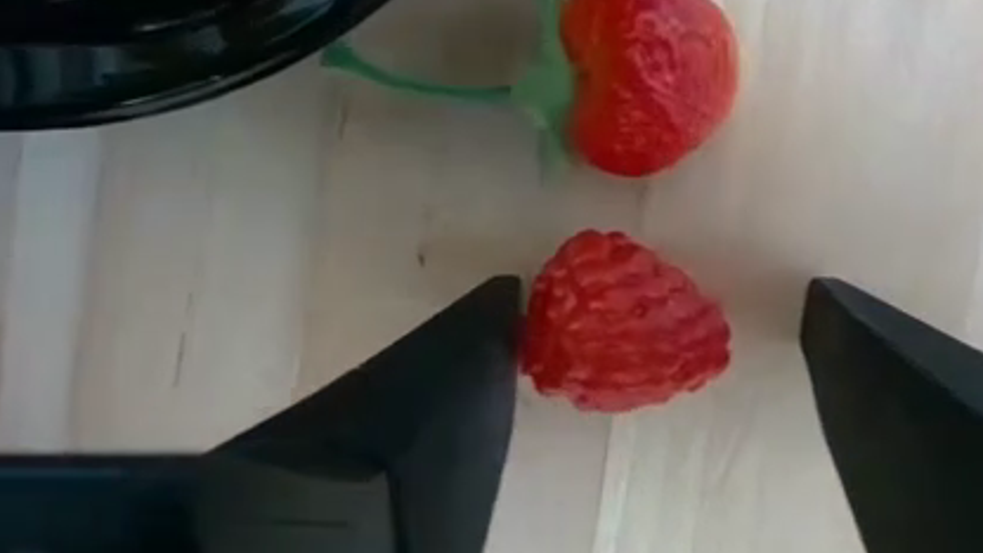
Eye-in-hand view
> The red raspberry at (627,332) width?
24 mm
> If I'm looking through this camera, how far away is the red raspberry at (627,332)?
92 mm
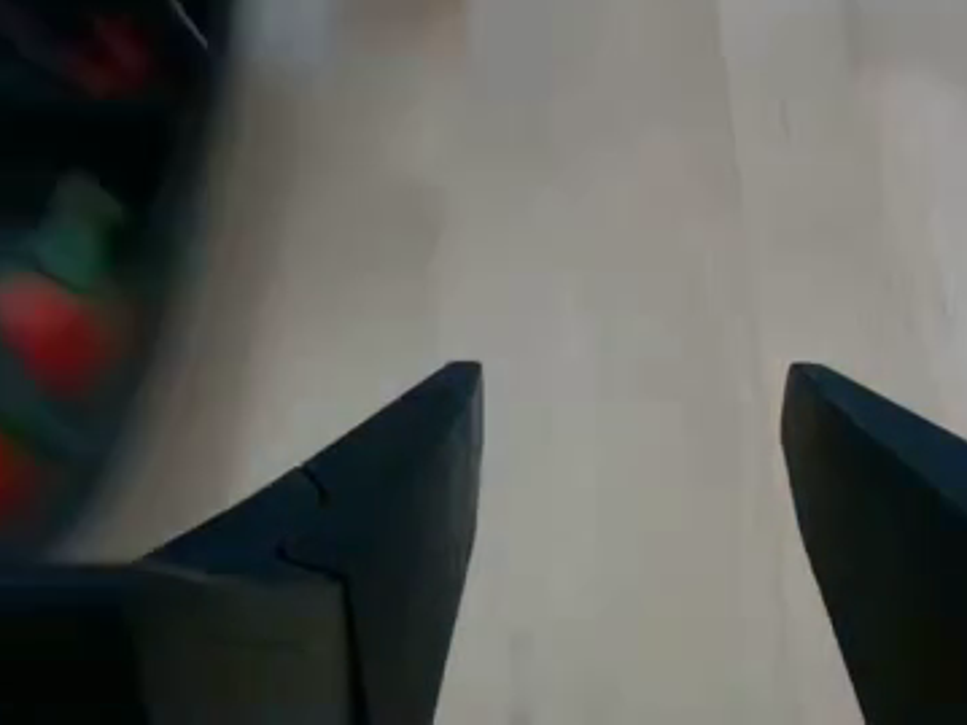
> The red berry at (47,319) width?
19 mm
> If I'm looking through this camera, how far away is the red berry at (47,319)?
203 mm
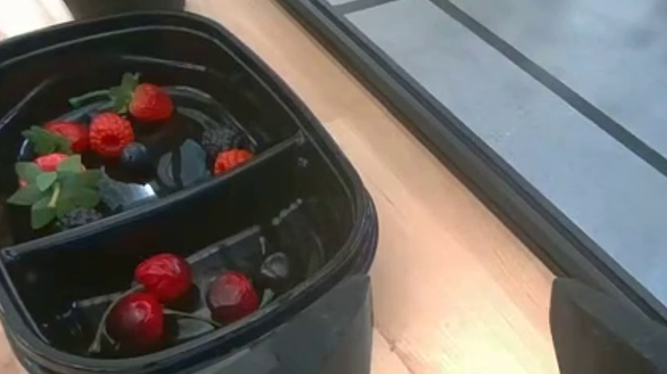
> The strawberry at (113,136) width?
23 mm
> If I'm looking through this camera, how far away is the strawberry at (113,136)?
291 mm
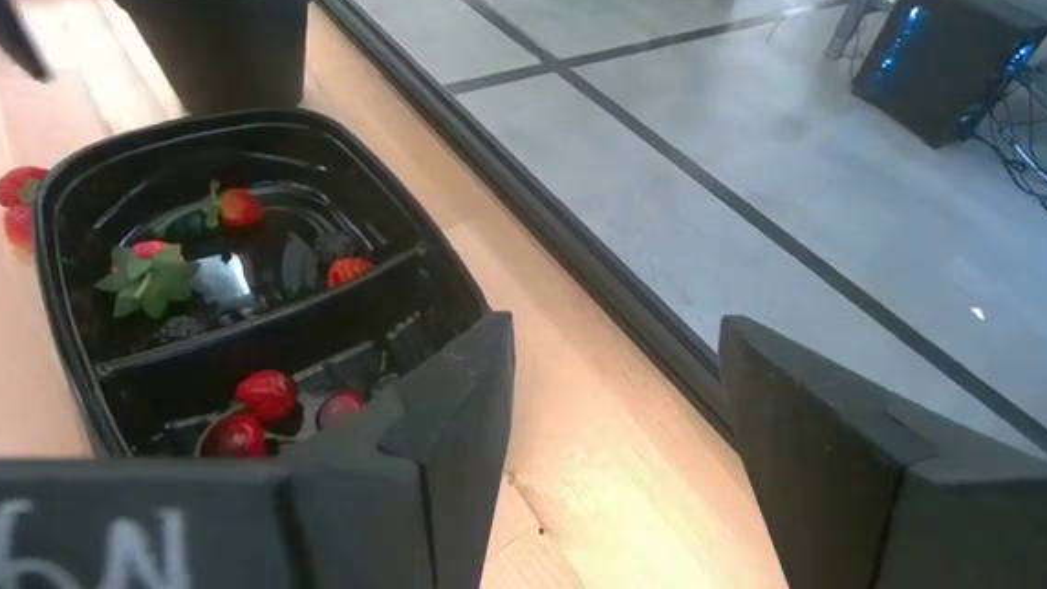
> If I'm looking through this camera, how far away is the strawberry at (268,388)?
253 mm
